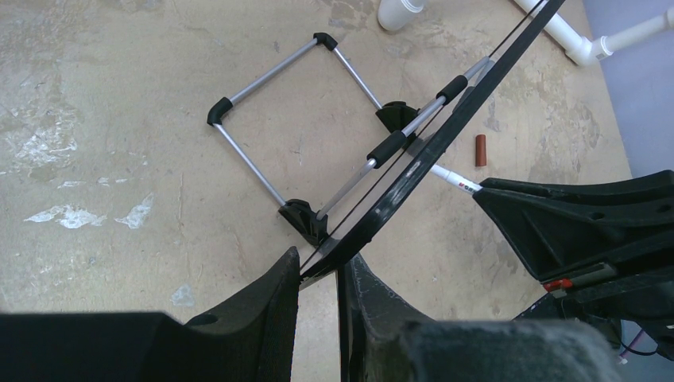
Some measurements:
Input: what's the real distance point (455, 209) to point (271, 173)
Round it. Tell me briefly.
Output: About 22 centimetres, straight-line.
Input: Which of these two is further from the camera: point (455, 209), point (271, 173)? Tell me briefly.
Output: Point (455, 209) is the more distant one.
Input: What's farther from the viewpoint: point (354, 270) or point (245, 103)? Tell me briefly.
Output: Point (245, 103) is deeper.
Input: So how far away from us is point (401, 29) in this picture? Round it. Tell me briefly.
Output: 40 centimetres or so.
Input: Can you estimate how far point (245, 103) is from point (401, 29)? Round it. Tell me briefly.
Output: Somewhere around 22 centimetres.
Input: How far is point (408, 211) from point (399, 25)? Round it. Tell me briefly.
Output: I get 20 centimetres.
